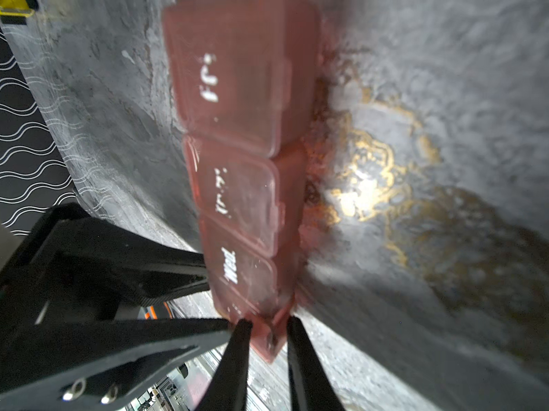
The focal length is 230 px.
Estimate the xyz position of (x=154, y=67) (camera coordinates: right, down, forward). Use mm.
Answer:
(-59, -63, 110)

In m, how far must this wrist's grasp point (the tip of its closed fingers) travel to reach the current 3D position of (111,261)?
0.081

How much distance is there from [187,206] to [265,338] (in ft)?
0.298

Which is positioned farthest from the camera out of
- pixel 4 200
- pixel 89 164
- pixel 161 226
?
pixel 4 200

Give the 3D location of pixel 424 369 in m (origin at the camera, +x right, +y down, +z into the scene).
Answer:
(0.047, 0.048, 0.074)

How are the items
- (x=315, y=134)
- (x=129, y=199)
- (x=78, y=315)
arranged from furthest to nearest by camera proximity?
(x=129, y=199), (x=78, y=315), (x=315, y=134)

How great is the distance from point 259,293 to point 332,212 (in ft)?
0.125

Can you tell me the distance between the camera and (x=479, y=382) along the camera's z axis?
0.210 ft

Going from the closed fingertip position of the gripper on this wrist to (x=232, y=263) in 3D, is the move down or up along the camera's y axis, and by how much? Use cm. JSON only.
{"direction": "up", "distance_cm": 2.7}

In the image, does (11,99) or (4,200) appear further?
(4,200)

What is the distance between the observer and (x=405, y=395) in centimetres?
8.4

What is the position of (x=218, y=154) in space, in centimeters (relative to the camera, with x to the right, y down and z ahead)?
(-1.7, -1.4, 6.8)

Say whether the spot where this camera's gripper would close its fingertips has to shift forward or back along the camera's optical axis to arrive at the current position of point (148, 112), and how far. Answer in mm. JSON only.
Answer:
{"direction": "forward", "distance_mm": 38}

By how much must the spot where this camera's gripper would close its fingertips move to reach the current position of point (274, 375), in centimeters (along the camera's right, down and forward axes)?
(0.3, 6.0, 6.3)

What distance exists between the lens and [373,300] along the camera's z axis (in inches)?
3.04

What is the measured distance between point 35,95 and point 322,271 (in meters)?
0.605

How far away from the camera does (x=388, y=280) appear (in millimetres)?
70

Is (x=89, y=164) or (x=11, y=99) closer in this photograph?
(x=89, y=164)

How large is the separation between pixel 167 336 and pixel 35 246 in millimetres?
86

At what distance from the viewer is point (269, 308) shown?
3.34 inches

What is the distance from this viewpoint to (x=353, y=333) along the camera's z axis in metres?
0.090

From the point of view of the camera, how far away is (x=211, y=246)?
9.3 cm

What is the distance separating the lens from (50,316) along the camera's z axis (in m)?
0.103

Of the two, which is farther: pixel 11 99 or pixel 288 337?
pixel 11 99

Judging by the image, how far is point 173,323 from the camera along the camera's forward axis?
0.096 meters

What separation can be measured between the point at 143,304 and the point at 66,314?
0.044 metres

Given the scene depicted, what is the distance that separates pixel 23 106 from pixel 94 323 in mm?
652
